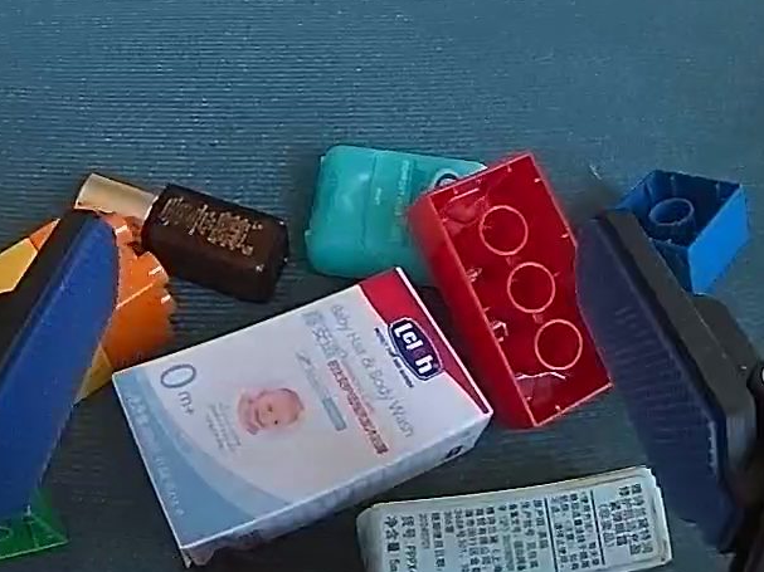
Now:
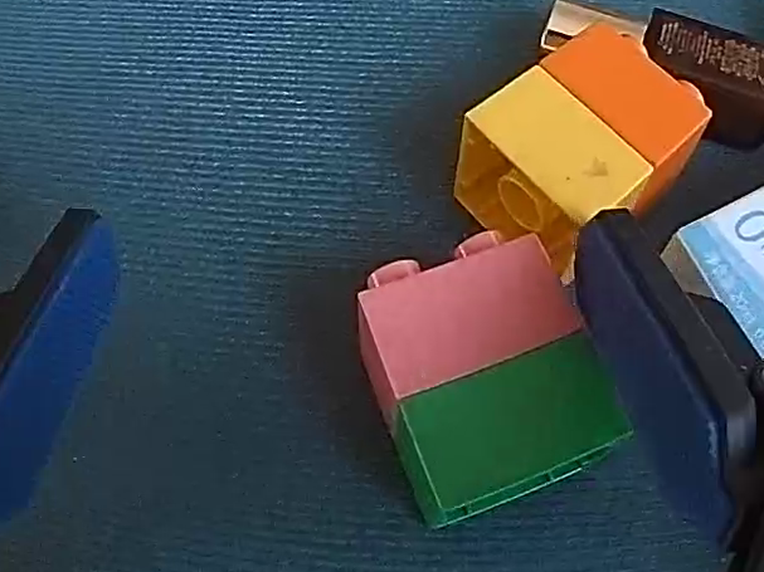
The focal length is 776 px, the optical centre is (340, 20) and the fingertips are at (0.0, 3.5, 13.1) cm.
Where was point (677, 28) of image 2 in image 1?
[181, 202]
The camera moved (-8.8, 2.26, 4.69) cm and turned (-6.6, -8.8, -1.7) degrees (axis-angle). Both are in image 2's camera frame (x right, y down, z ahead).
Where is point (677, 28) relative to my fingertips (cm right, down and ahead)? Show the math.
Match in image 1: (181, 202)
Lens distortion: too large to triangulate
Depth ≈ 16.3 cm
Right of the camera ≈ 7.6 cm
Down from the camera ≈ 0.2 cm
From the fingertips = (right, down, depth) - fingertips = (7.6, 0.2, 16.3) - (0.0, 3.5, 13.1) = (7.6, -3.3, 3.2) cm
Would closing now pinch that exact spot? no
